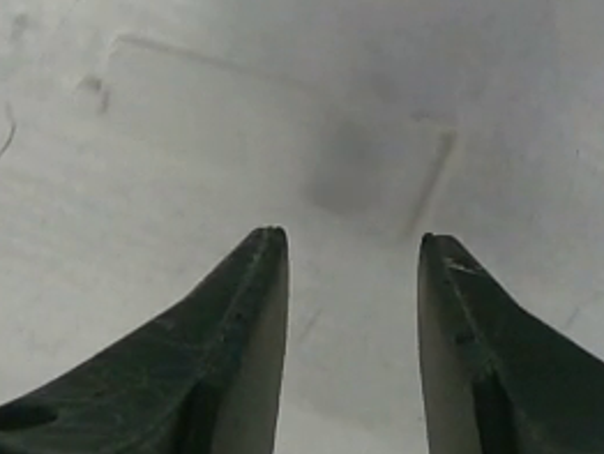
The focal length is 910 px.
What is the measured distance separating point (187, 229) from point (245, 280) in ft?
0.184

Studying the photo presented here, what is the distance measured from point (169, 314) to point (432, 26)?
6.9 centimetres

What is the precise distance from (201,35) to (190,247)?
0.044 meters

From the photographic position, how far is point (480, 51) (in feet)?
0.489

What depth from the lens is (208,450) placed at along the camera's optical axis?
0.077 m

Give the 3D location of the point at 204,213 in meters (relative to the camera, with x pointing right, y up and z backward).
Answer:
(-0.018, 0.003, -0.170)

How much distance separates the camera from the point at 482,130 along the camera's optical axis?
158 millimetres

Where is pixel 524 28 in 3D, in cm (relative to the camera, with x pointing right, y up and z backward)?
(3.7, 3.3, -14.6)

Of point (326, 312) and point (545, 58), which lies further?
point (326, 312)

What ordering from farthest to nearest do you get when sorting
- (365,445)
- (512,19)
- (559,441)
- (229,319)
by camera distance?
(365,445) → (512,19) → (229,319) → (559,441)

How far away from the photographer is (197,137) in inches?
6.31

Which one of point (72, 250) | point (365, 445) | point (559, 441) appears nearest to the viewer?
point (559, 441)

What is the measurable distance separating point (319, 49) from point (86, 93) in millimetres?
40

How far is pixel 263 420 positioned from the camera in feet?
0.382

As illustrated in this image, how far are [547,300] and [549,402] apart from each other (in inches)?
4.12

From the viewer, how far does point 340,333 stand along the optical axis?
0.186 meters

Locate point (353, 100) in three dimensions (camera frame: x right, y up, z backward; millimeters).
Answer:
(9, 22, -155)

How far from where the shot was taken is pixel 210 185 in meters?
0.166

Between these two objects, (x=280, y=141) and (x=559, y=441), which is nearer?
(x=559, y=441)

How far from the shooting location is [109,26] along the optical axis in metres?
0.148

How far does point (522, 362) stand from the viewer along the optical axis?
0.090 meters

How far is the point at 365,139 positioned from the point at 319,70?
0.016m
